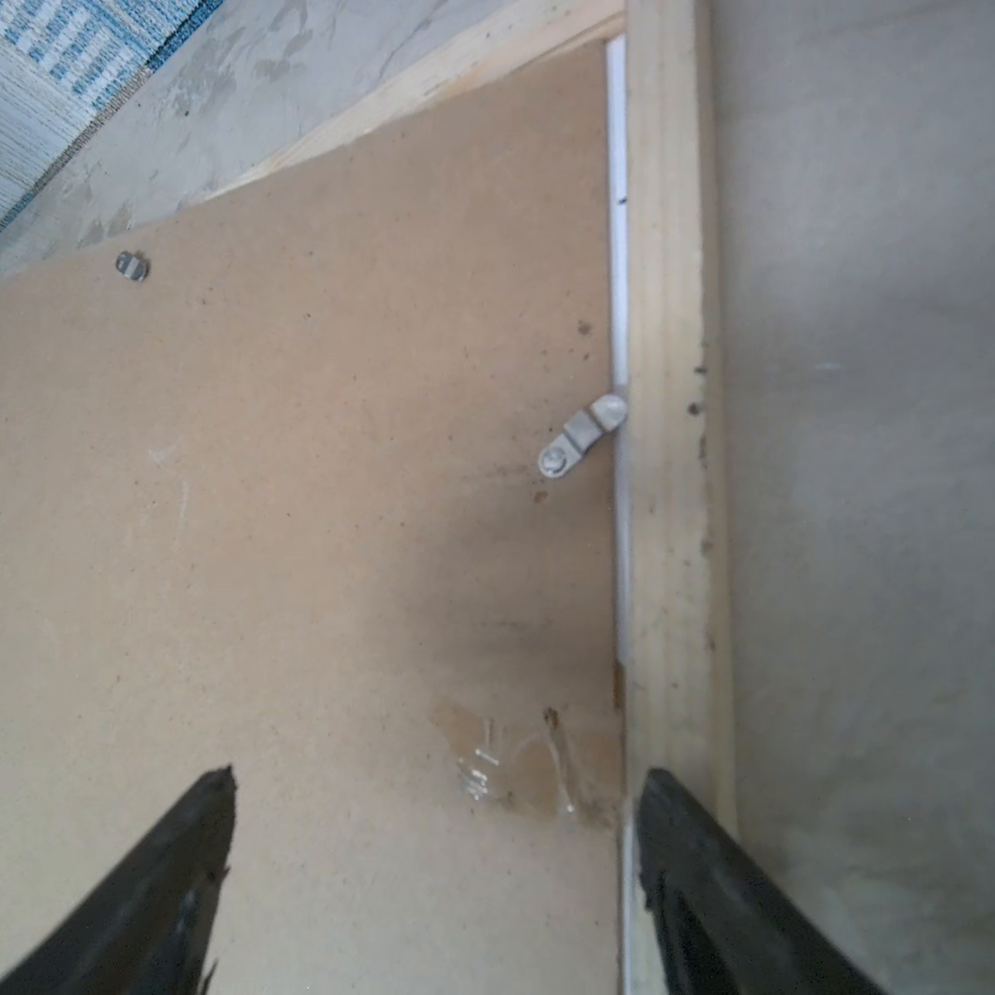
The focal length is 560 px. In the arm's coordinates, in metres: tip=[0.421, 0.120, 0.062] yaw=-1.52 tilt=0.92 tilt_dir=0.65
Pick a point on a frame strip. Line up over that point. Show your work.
Frame strip: pixel (668, 430)
Going straight down, the gripper lands at: (533, 770)
Gap right in the picture ~ 0.035 m
Gap up in the picture ~ 0.067 m
Picture right, in the arm's axes = (cos(yaw), sin(yaw)) = (cos(-1.52), sin(-1.52)) = (0.051, -0.999)
Picture up, in the arm's axes = (-sin(yaw), cos(yaw)) = (0.999, 0.051)
Move = gap right * picture right + gap up * picture up = 0.035 * (0.051, -0.999) + 0.067 * (0.999, 0.051) = (0.069, -0.032) m
New position = tip + move = (0.421, 0.120) + (0.069, -0.032) = (0.490, 0.088) m
Distance to move = sqrt(0.069**2 + (-0.032)**2) = 0.076 m
Lined up before moving (within 0.02 m)? 0.076 >= 0.02, so no
